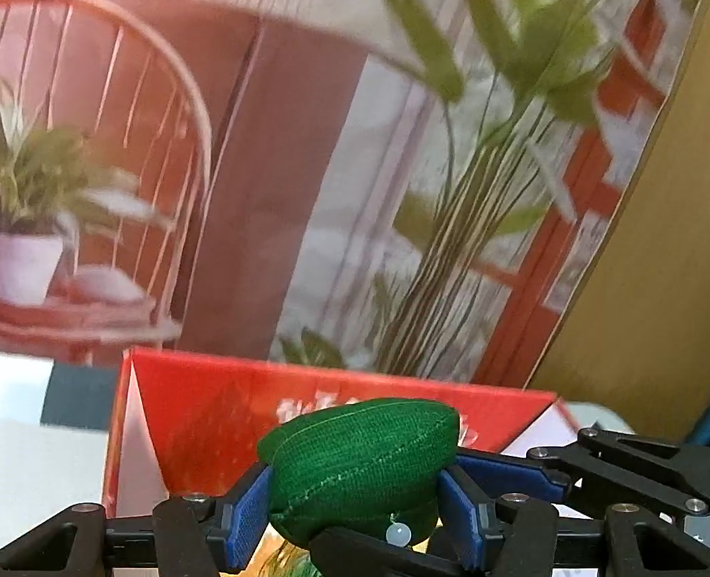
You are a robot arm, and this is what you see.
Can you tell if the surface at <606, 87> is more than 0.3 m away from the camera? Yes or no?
Yes.
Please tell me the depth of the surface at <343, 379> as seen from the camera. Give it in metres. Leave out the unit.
0.284
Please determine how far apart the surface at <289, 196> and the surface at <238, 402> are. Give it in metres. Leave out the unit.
0.278
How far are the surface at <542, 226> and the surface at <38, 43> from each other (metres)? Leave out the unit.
0.583
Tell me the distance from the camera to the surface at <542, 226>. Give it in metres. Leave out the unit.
0.584
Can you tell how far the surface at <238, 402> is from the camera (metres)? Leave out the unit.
0.271
